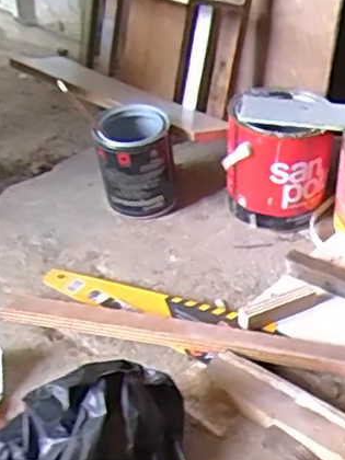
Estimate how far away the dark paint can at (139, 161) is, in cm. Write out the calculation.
Opposite edges: (134, 103), (134, 217)
True size ≈ 16.8 cm
Size in the image = 217 - 103 = 114 px
Focal length ≈ 630 px
Depth = focal length · true size / size in the image = 630 · 16.8 / 114 = 92.8 cm
